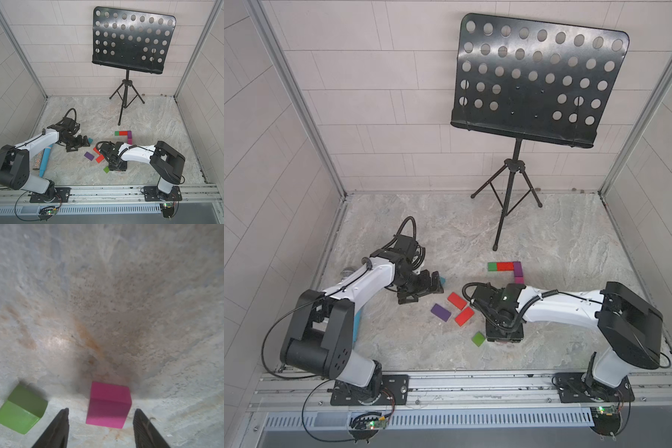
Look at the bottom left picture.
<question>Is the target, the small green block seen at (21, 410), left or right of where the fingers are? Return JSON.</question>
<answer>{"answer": "left"}</answer>
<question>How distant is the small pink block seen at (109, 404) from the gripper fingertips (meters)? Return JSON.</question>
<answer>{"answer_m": 0.009}</answer>
